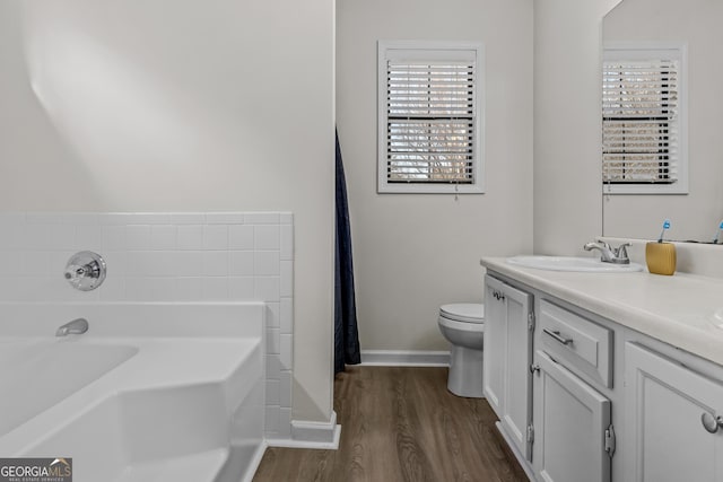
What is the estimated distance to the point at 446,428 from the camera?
196cm

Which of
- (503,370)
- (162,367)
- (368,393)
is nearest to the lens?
(162,367)

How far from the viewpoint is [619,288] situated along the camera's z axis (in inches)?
44.1

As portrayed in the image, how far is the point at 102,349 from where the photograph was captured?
1.65 metres

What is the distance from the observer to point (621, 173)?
6.07 ft

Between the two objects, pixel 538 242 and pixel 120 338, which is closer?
pixel 120 338

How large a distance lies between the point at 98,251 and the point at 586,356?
1.91 meters

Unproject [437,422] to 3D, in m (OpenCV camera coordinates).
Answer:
(0.38, 0.90, 2.02)

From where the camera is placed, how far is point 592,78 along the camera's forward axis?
2.07 metres

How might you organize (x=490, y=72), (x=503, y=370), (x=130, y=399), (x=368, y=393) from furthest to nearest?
1. (x=490, y=72)
2. (x=368, y=393)
3. (x=503, y=370)
4. (x=130, y=399)

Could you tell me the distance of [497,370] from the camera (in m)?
1.80

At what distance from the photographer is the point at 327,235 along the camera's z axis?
5.96 feet

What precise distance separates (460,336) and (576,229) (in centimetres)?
87

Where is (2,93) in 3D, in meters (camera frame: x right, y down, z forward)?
(-1.61, -0.67, 1.83)

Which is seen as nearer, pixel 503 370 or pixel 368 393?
pixel 503 370

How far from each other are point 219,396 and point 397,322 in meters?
1.72

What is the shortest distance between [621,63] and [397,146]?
1366 millimetres

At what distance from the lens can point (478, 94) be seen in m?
2.79

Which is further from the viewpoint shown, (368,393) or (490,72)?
(490,72)

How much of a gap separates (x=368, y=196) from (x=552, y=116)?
4.14 ft

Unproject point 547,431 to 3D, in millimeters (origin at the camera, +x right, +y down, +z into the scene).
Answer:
(582, 598, 1279)

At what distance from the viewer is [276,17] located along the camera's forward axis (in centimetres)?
177

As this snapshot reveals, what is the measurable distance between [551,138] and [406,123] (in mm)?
937
